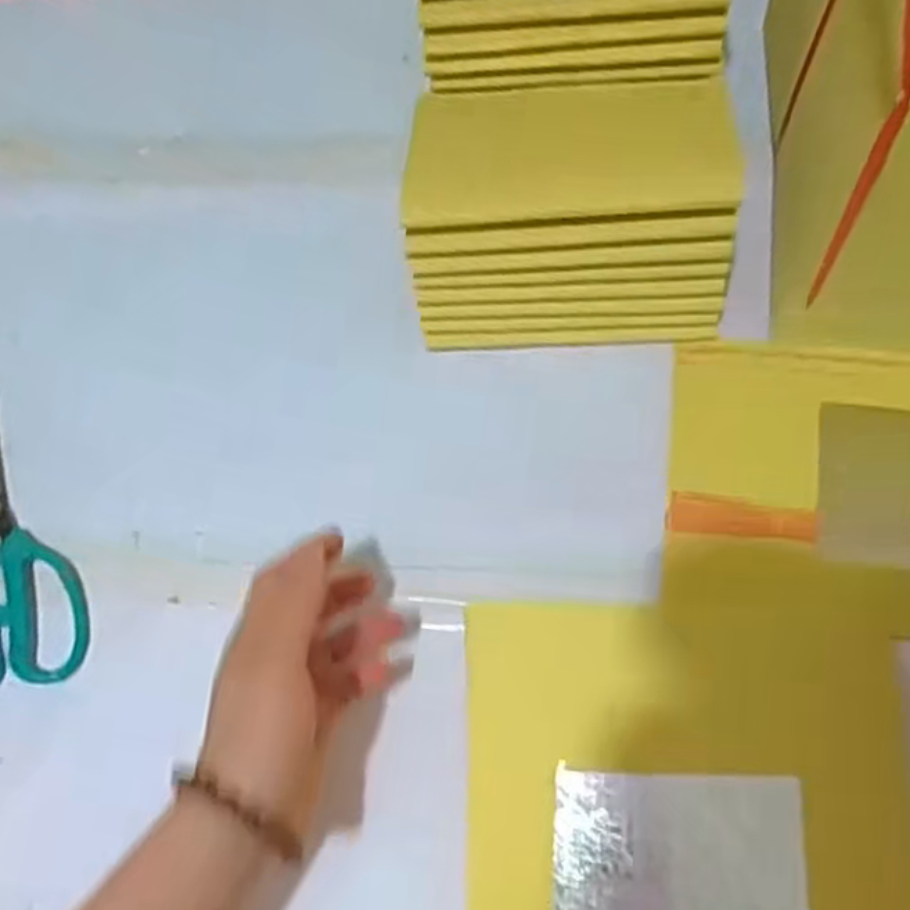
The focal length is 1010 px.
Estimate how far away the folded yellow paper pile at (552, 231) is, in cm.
51.4
